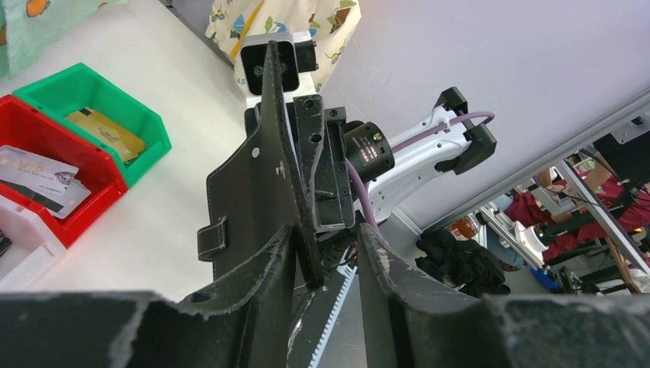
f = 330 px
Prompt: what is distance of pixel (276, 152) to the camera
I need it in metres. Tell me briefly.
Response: Around 0.16 m.

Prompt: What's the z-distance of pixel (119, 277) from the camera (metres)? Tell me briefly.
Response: Estimated at 0.46 m.

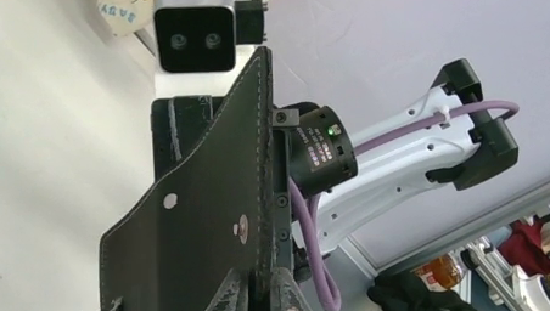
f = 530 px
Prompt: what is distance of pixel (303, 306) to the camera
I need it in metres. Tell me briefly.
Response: Around 0.10 m.

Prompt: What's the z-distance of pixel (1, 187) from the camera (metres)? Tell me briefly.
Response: Estimated at 0.56 m.

